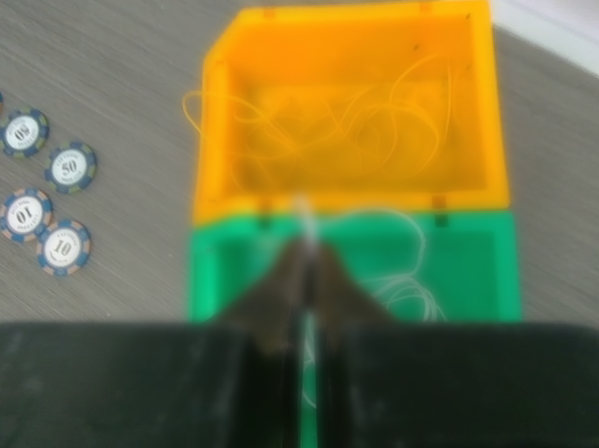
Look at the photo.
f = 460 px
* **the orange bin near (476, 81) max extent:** 17.9 cm
